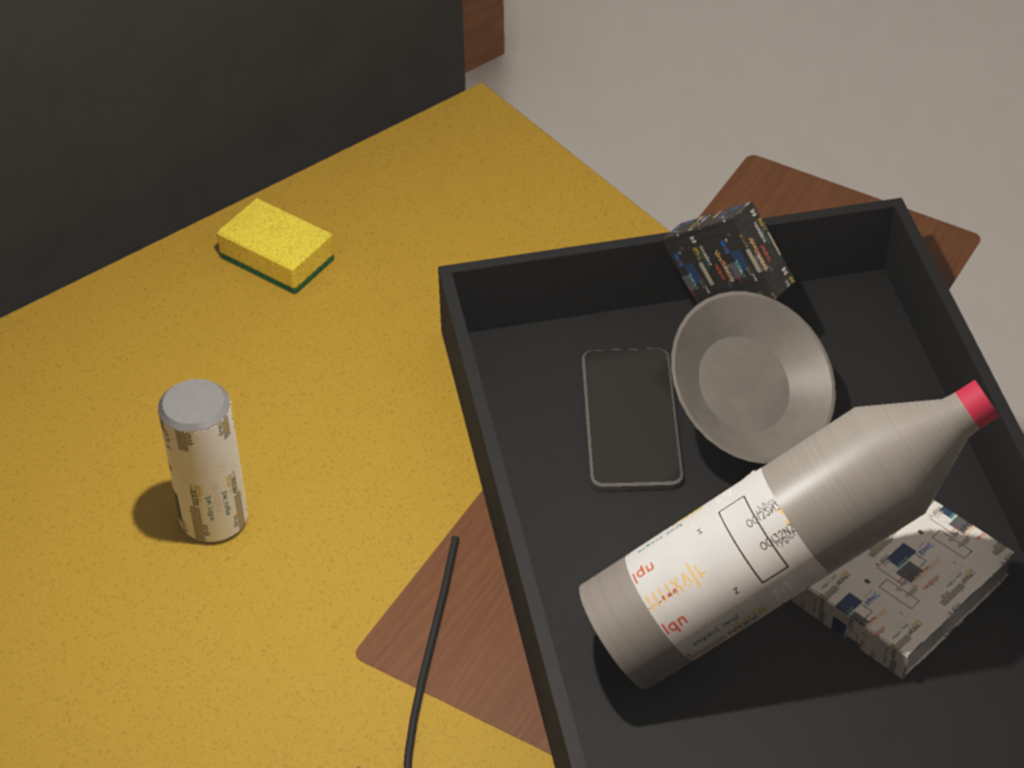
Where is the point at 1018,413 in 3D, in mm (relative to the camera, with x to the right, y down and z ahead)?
(693, 40, 2816)

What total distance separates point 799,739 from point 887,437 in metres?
0.229

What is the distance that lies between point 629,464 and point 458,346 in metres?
0.165

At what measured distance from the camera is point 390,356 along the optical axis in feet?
5.668

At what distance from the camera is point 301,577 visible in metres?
1.565

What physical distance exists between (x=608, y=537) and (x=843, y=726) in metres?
0.238

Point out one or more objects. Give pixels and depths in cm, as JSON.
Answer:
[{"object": "box", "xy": [728, 254], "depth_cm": 164.8}, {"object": "sponge", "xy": [275, 245], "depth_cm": 177.9}]

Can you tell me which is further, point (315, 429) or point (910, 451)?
point (315, 429)

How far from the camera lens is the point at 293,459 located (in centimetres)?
164.8

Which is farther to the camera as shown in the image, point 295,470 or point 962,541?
point 295,470

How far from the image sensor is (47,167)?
5.774ft

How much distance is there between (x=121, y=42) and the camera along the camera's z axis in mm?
1732

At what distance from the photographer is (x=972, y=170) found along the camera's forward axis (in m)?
3.170

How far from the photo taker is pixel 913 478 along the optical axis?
139.0 centimetres

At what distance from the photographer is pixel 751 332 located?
1.643m

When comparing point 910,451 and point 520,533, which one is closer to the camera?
point 910,451

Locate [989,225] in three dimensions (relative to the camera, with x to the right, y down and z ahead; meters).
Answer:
(0.715, -0.237, 3.082)

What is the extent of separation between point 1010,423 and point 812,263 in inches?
10.67
